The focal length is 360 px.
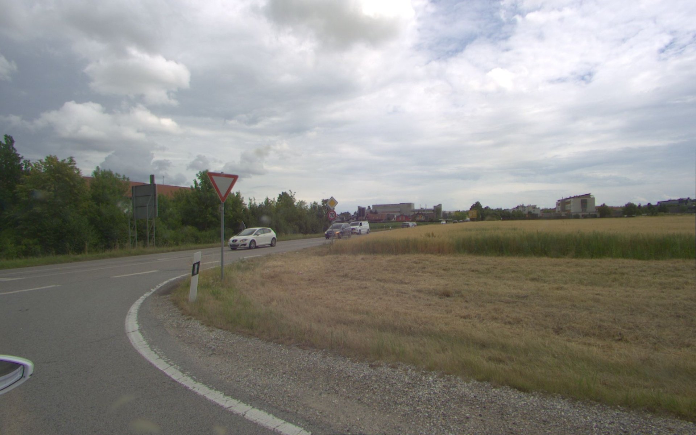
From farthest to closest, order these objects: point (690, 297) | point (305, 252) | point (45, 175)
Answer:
point (45, 175), point (305, 252), point (690, 297)

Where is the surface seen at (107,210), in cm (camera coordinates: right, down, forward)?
(-1989, -110, 2932)

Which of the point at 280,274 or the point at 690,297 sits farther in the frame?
the point at 280,274

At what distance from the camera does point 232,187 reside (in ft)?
30.4

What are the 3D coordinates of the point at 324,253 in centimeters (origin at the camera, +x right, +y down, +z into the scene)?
(-125, 152, 1912)

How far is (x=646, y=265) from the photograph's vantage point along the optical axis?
11.4 metres

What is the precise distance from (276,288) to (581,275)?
8642 millimetres

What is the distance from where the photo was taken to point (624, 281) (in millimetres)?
9226

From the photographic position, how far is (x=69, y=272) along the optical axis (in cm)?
1284

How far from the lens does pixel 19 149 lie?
103 feet

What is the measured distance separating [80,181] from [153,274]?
24.1 m

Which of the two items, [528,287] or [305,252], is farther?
[305,252]

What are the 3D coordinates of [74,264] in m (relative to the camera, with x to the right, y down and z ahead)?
(-13.34, 1.88, 17.35)

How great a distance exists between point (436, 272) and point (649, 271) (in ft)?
20.2

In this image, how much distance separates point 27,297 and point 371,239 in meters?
14.2

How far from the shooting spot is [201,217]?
43.1 metres

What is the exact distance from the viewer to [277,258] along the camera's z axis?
15338 mm

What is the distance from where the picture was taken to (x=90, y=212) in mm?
29267

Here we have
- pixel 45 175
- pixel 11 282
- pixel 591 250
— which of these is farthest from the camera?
pixel 45 175

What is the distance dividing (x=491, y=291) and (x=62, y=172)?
3277 centimetres

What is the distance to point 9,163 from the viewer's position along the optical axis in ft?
95.1

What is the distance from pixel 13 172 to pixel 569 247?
40.1 meters

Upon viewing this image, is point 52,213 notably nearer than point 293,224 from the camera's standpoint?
Yes
